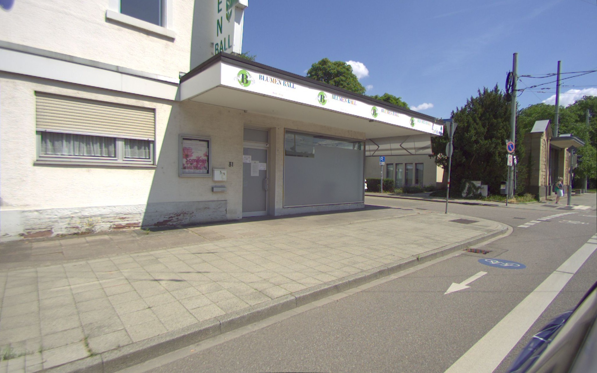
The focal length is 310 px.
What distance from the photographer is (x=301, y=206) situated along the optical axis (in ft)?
34.4

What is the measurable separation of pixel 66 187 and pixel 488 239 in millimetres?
9831

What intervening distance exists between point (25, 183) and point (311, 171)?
754 cm

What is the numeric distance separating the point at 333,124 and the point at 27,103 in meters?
8.58

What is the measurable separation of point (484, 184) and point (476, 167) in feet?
4.32

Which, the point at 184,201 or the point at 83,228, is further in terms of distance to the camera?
the point at 184,201

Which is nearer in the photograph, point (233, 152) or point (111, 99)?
point (111, 99)

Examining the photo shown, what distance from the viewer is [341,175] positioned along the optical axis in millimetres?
11819

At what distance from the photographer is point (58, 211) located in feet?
20.2

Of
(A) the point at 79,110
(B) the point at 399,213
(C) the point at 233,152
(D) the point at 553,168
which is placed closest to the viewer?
(A) the point at 79,110

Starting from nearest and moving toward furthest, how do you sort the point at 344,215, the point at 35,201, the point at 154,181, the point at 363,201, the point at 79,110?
the point at 35,201 < the point at 79,110 < the point at 154,181 < the point at 344,215 < the point at 363,201

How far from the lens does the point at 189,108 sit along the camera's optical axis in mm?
7856

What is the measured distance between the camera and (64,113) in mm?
6211

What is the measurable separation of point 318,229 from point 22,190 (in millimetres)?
6108

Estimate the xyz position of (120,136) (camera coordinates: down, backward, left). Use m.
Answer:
(-1.00, -6.91, 3.90)

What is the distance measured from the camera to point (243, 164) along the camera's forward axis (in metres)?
9.29

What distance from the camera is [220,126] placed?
8.47 m

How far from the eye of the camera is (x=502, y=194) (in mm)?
19426

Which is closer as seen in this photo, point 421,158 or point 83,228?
point 83,228

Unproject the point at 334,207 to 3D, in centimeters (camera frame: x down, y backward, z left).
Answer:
(88, -1157, -150)

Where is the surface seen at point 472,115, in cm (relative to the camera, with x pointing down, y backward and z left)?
(-419, -1989, -1146)

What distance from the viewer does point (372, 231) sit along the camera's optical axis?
7.73 metres

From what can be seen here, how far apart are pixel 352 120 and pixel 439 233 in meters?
4.63
